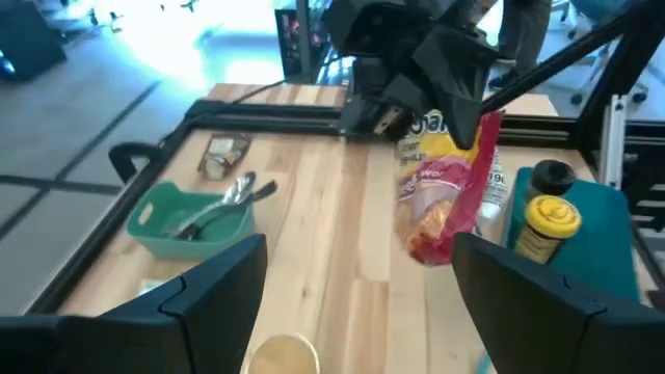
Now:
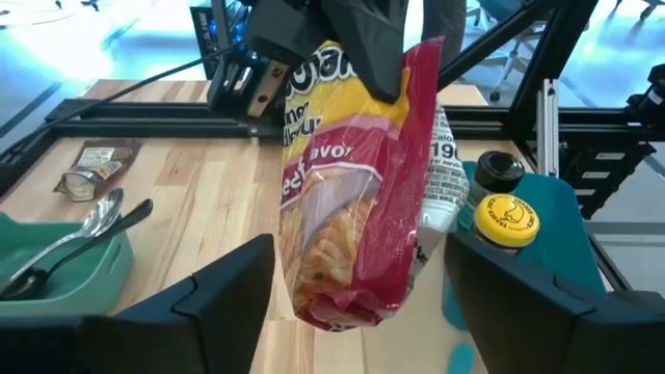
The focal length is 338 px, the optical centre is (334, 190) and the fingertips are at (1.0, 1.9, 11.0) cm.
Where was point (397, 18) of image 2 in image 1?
[478, 94]
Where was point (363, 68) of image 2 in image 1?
[453, 131]
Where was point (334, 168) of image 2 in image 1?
[432, 182]
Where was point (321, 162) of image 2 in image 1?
[426, 178]
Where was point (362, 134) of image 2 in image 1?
[449, 166]
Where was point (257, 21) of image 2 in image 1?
[393, 89]
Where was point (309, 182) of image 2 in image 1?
[419, 188]
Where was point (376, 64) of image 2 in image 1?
[461, 129]
